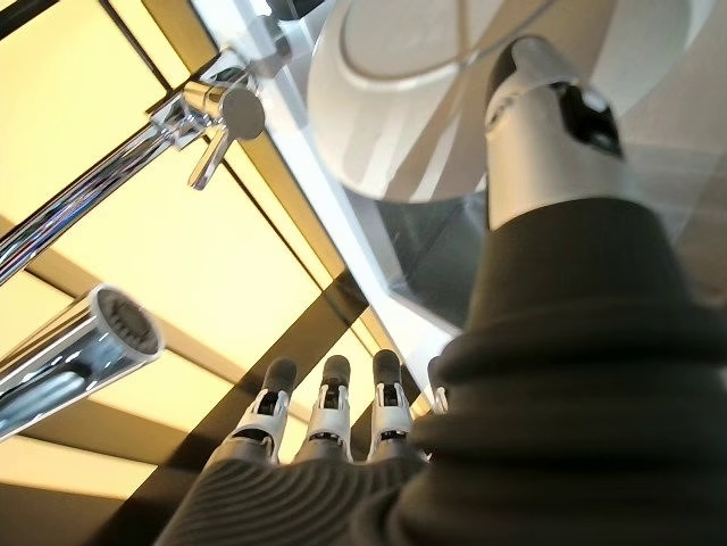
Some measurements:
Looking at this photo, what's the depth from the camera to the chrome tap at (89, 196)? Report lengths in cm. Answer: approximately 33.5 cm
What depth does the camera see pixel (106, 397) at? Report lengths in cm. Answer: approximately 45.2 cm
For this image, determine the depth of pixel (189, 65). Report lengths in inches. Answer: approximately 13.4 in
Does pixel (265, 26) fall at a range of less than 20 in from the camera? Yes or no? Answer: yes
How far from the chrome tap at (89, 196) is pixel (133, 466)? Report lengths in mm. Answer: approximately 420 mm
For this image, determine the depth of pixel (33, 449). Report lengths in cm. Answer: approximately 41.4 cm
